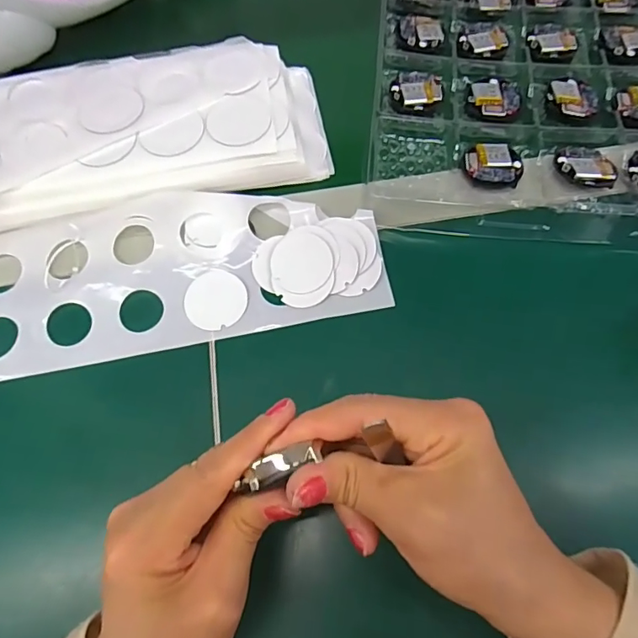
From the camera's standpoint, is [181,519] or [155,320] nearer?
[181,519]

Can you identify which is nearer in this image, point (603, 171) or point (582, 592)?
point (582, 592)

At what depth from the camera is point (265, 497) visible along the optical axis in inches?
8.04

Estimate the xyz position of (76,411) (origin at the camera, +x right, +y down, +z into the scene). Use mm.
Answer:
(-261, 99, 546)

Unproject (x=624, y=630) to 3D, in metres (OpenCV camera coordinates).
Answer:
(0.111, 0.113, 0.181)

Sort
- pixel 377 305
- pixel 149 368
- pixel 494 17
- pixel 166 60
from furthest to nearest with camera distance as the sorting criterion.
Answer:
pixel 149 368 → pixel 494 17 → pixel 166 60 → pixel 377 305

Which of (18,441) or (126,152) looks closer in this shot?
(126,152)

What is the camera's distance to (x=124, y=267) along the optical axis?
0.336m

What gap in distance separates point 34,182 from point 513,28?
15.43 inches

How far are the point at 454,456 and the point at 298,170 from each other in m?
0.236

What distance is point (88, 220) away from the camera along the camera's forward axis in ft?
1.116

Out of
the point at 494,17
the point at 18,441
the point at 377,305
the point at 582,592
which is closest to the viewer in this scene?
the point at 582,592

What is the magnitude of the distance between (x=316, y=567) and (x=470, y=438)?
0.190 m

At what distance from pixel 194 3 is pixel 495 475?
50.8 centimetres

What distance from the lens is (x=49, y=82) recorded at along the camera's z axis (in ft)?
1.193

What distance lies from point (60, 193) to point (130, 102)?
0.081m

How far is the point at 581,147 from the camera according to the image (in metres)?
0.353

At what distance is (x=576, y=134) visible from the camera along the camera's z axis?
36.1 centimetres

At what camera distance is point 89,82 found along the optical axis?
362 millimetres

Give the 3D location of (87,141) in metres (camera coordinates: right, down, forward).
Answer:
(-0.158, -0.121, 0.341)

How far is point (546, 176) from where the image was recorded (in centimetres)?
34.6

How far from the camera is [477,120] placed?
376 mm

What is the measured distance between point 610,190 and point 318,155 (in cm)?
20.8
